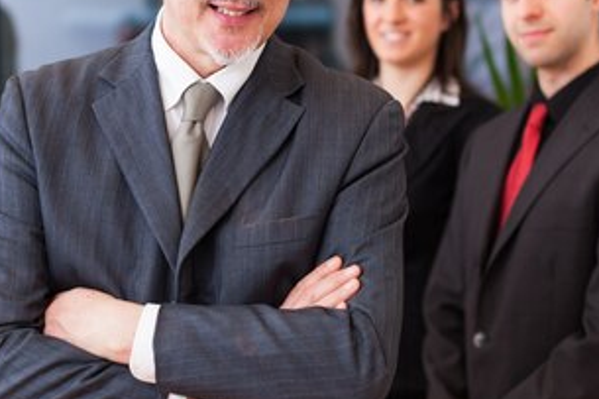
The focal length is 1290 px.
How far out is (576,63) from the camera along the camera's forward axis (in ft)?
9.04

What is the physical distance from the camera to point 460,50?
334 cm

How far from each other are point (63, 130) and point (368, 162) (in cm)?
43

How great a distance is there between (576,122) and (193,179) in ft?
3.60

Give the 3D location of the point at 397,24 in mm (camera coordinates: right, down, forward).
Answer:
(247, -441, 3284)

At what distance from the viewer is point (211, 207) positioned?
1.75 metres

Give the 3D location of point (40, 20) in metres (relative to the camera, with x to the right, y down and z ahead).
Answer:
(-0.85, -0.59, 4.20)

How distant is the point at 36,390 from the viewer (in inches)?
67.3

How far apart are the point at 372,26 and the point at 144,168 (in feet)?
5.42

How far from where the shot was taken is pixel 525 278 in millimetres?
2630

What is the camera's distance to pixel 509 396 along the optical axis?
258 centimetres

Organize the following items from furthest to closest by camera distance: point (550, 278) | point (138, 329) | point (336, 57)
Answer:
1. point (336, 57)
2. point (550, 278)
3. point (138, 329)

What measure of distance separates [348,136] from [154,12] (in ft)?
8.27

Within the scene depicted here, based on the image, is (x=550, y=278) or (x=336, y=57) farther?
(x=336, y=57)

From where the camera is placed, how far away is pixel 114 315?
1.72m

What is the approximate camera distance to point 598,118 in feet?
8.62

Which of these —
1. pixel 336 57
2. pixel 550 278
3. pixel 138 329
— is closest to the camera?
pixel 138 329

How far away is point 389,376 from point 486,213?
1051mm

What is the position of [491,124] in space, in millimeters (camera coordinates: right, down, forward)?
(430, -169, 2953)

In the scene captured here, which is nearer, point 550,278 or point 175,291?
point 175,291

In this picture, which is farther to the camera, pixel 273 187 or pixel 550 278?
pixel 550 278

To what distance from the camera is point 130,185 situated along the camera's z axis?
1.76 metres

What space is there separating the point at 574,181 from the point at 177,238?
1.09 m
